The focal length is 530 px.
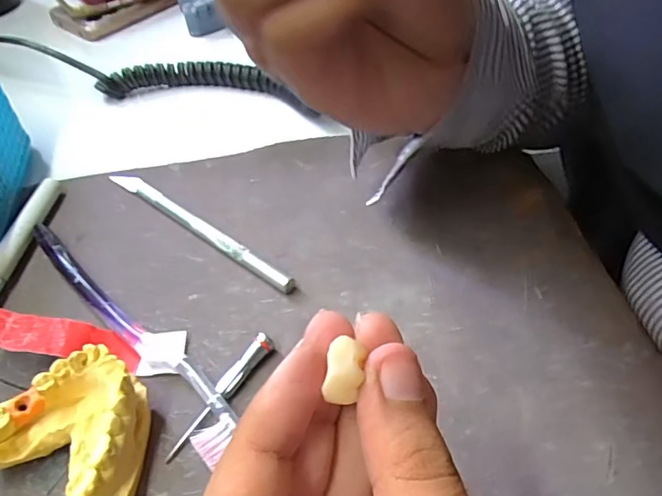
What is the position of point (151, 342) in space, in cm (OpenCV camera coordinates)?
(-7.5, 4.0, 21.8)

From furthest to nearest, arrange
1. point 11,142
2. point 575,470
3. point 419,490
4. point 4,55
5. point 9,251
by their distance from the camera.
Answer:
point 4,55 → point 11,142 → point 9,251 → point 575,470 → point 419,490

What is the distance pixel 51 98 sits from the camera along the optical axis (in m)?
0.380

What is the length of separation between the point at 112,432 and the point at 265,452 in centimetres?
9.8

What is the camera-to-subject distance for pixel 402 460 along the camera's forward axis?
10.3cm

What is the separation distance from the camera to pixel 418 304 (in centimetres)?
23.7

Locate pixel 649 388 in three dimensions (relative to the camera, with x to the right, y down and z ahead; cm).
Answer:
(11.9, 5.2, 20.7)

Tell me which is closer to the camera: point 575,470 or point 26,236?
point 575,470

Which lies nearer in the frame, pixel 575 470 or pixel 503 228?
pixel 575 470

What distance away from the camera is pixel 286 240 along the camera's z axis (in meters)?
0.267

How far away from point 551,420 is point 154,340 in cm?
15.8

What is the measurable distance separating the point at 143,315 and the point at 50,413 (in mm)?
58

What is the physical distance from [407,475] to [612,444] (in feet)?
0.415

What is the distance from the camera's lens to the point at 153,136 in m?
0.382

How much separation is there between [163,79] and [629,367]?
0.328m

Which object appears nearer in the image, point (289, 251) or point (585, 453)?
point (585, 453)

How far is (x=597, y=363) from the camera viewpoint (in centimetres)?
21.5

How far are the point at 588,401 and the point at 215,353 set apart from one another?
0.147m

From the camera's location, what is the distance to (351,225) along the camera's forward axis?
27.3cm

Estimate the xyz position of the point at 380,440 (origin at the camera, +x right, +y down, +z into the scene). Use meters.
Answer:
(0.010, 0.038, 0.107)

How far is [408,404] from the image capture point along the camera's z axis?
0.112 meters

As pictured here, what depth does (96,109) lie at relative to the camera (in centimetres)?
36.7

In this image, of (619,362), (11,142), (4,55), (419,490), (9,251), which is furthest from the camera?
(4,55)
